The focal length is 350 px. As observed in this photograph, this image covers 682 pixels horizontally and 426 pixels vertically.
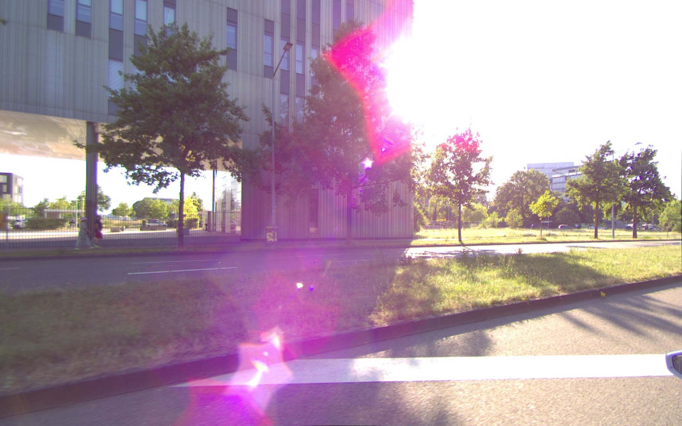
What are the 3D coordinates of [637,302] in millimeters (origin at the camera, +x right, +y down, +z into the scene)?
(5250, 1489, 6254)

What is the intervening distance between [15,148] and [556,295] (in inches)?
1596

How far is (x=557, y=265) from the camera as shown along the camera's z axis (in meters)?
9.01

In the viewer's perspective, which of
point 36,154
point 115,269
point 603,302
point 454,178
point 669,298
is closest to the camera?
point 603,302

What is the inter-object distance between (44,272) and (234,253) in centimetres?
673

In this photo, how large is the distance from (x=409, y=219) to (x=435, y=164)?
918 cm

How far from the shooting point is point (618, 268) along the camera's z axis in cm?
872

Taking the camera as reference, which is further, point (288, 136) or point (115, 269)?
point (288, 136)

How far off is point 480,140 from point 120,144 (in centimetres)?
2292

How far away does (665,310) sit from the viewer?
574cm

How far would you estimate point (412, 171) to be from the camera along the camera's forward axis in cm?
2223

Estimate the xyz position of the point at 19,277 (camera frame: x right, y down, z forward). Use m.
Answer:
(-7.86, 1.45, 8.46)

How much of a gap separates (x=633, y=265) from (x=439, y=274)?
5.95m

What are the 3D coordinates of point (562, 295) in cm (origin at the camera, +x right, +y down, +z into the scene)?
(402, 141, 641)

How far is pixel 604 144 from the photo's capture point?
120ft

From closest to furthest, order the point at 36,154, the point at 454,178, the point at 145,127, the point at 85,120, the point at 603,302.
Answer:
1. the point at 603,302
2. the point at 145,127
3. the point at 85,120
4. the point at 454,178
5. the point at 36,154

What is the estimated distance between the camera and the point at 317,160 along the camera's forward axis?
19658mm

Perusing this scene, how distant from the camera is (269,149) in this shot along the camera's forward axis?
21.6 m

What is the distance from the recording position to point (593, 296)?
6.68 m

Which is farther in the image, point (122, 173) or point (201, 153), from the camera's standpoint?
point (201, 153)

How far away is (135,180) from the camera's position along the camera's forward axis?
1710cm

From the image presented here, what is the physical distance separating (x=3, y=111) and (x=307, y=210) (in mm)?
19094

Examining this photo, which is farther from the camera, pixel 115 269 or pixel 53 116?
pixel 53 116
